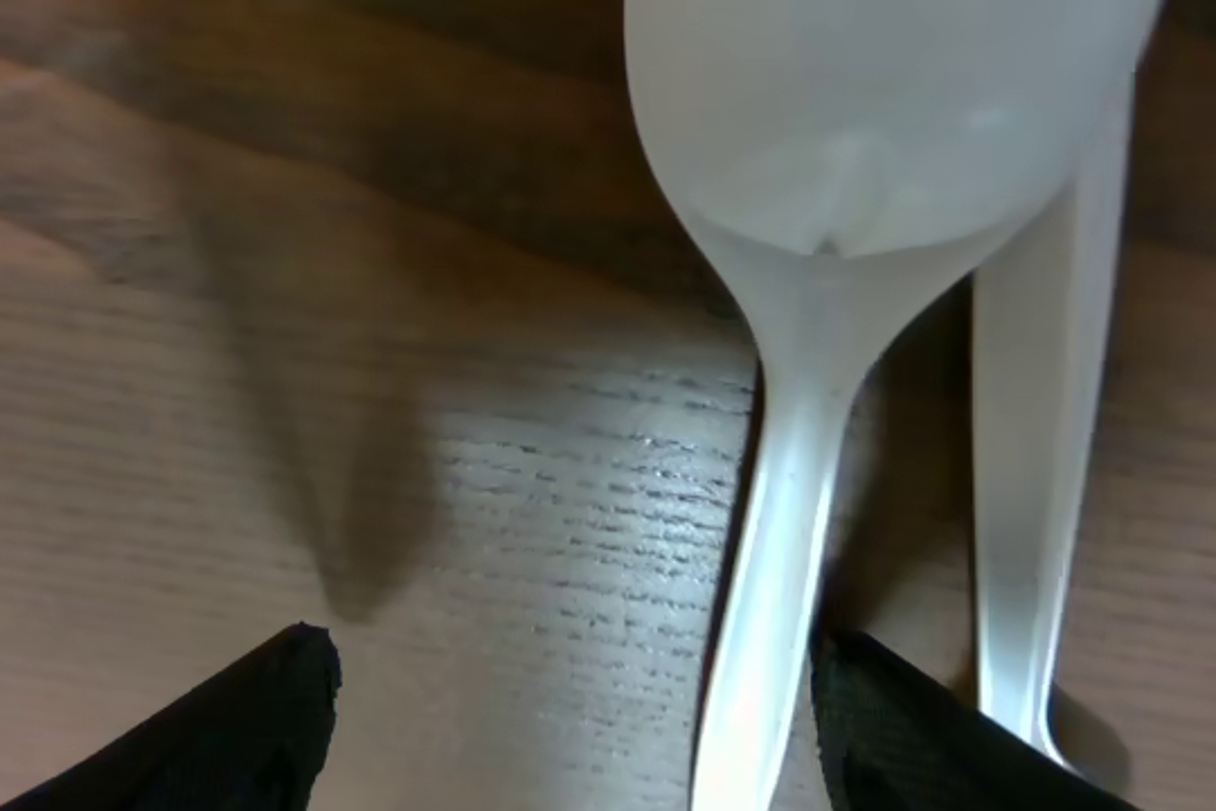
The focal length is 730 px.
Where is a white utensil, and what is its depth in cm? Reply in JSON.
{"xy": [1045, 282], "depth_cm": 6.4}
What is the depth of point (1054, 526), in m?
0.08
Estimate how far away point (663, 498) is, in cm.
8.5
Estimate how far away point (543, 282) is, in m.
0.07
